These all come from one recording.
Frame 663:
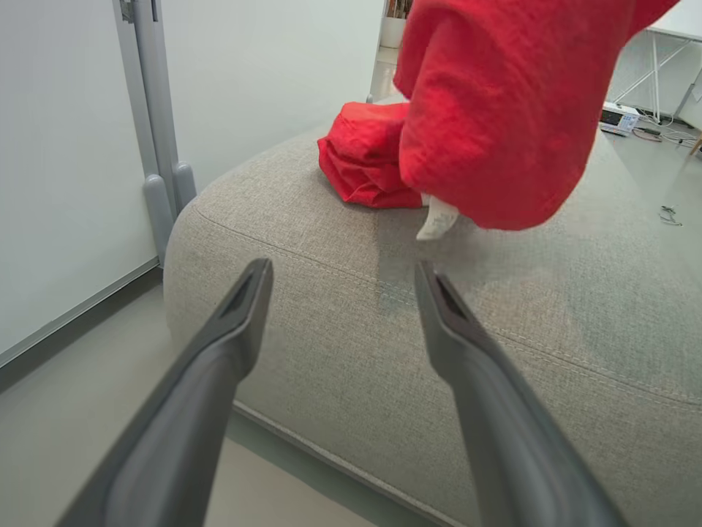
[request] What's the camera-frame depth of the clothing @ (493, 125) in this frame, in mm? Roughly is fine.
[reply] 203 millimetres.
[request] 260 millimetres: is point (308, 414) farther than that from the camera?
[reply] Yes.
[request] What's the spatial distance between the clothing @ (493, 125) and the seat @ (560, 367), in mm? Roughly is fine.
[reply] 179 millimetres.
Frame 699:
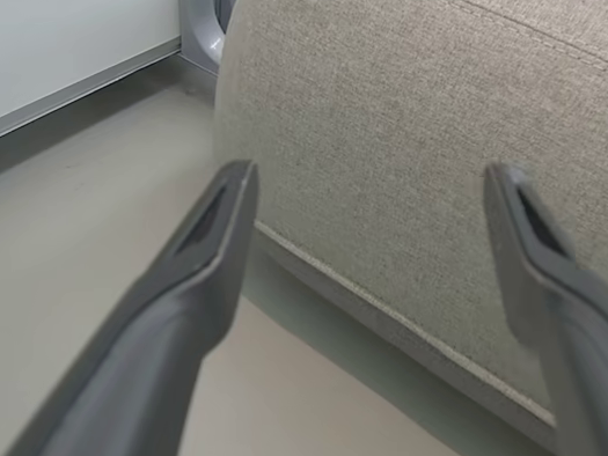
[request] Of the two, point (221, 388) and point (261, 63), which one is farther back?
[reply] Point (221, 388).
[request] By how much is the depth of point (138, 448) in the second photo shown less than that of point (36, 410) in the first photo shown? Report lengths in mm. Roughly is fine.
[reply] 406 millimetres.
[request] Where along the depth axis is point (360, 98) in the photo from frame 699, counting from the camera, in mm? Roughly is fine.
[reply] 311 millimetres.
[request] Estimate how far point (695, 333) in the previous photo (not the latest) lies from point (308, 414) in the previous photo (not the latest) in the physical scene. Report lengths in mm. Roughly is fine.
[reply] 336 millimetres.
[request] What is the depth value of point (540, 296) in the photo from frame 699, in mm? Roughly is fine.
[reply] 82 millimetres.
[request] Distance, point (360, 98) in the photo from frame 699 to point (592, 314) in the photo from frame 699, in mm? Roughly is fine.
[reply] 251 millimetres.
